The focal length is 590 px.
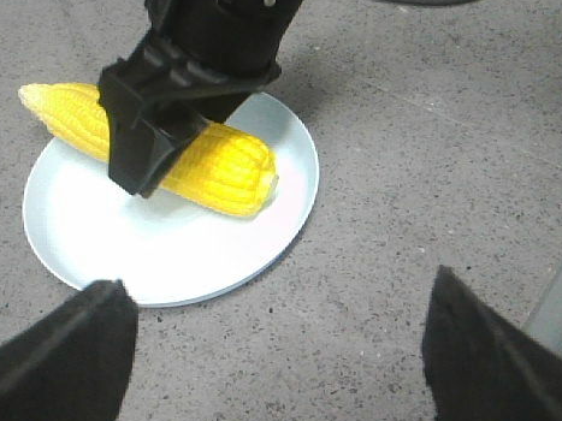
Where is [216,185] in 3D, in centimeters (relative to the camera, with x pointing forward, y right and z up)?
(33.9, -3.7, 1.4)

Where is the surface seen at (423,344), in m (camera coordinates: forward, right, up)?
(0.121, 0.029, -0.027)

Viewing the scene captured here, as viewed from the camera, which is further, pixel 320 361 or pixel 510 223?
pixel 510 223

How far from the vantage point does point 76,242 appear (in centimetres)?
36.0

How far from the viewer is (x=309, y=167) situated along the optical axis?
14.67 inches

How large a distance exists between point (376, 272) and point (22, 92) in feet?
0.853

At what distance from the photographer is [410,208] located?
0.365 meters

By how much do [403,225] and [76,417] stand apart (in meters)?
0.286

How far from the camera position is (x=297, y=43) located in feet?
1.563

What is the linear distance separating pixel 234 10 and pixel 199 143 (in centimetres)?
9.1

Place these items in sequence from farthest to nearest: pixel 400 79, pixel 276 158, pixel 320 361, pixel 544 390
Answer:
pixel 400 79 → pixel 276 158 → pixel 320 361 → pixel 544 390

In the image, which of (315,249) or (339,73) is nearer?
(315,249)

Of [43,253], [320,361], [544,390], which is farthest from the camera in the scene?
[43,253]

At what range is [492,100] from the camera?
41.9cm

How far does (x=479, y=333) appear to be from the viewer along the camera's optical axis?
0.314 ft

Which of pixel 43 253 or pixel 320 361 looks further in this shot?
pixel 43 253

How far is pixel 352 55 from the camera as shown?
462 mm

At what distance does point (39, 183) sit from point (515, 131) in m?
0.315

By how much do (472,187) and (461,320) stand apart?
286 millimetres

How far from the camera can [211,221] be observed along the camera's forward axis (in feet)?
1.195

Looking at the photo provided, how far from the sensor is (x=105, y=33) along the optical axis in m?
0.505

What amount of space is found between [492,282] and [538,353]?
0.256 metres

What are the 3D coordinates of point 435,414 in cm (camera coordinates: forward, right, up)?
(28.9, 7.4, -9.8)
